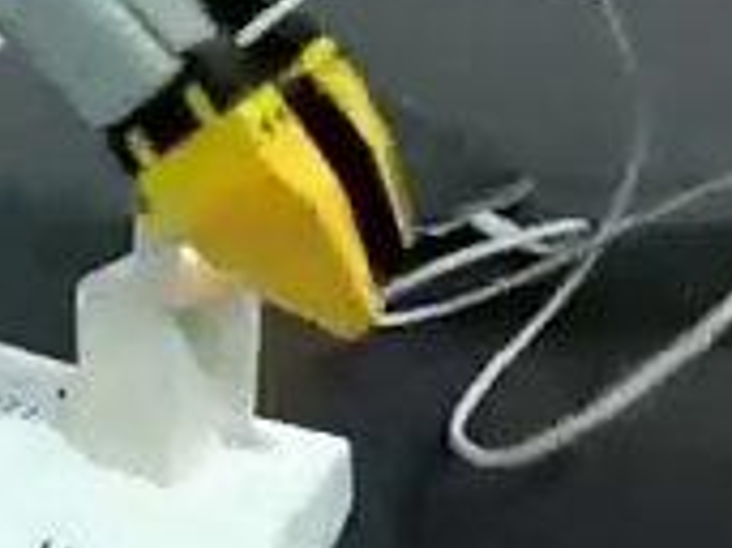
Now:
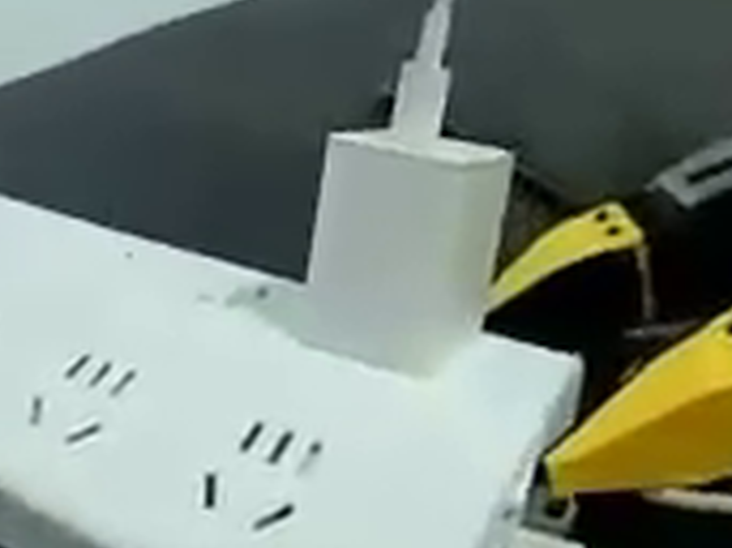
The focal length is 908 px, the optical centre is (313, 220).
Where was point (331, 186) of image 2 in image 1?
[85, 326]
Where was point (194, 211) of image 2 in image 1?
[27, 273]
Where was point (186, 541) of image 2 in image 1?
out of view
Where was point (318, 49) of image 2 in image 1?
hidden
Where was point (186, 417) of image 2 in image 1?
out of view
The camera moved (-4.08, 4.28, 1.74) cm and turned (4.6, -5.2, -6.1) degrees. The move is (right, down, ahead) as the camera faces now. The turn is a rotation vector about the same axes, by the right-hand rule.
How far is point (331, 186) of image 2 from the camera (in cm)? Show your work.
Same point in image 1: (85, 326)
Lens distortion: small
With the camera's turn undone = (85, 326) rotated by (-4.6, 5.2, 6.1) degrees = (155, 377)
Disparity in y = 377 − 186 = 191 px
Pixels from centre = 377 − 220 = 157 px
Depth = (focal length × move down − pixels from centre × move ahead) ÷ disparity = (908 × 4.28 − 157 × 1.74) ÷ 191 = (3886.24 − 273.18) ÷ 191 = 3613.06 ÷ 191 = 18.9 cm
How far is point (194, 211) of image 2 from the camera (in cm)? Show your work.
Same point in image 1: (27, 273)
Lens distortion: too large to triangulate
Depth ≈ 34.2 cm
